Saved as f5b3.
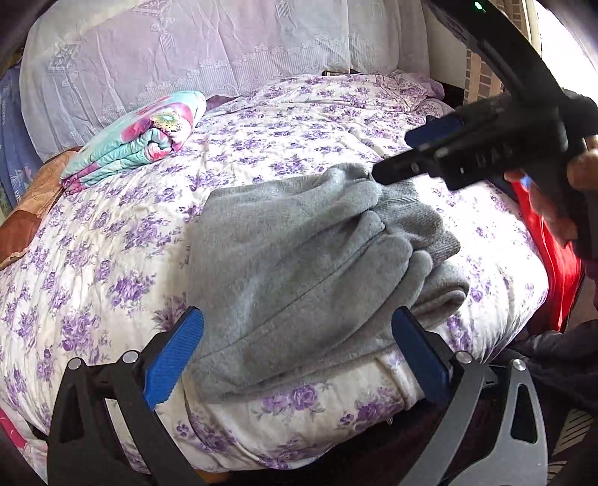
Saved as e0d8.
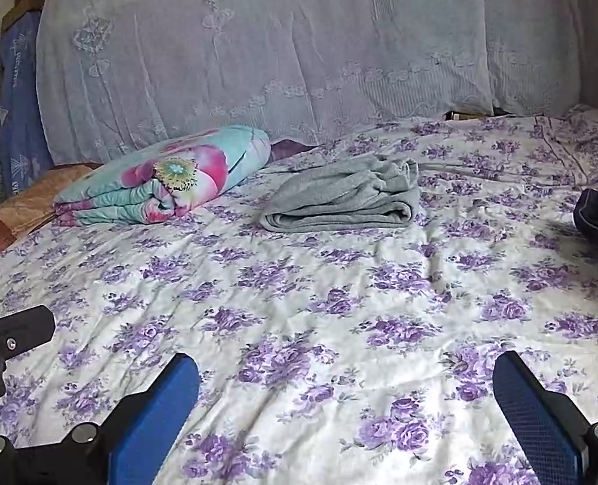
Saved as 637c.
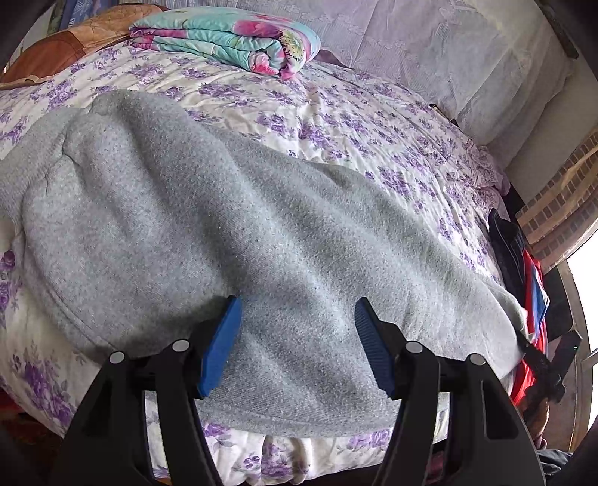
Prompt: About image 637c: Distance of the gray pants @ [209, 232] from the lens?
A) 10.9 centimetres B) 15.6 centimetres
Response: A)

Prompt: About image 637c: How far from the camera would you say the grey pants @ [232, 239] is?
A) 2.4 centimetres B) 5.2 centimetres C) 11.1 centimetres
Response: C)

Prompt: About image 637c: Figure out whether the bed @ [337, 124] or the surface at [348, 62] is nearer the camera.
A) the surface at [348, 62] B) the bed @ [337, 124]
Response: B)

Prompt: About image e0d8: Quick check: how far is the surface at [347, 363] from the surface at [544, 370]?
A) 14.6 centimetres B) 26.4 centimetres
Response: A)

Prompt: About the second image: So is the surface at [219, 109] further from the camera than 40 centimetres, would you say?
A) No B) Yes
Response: B)

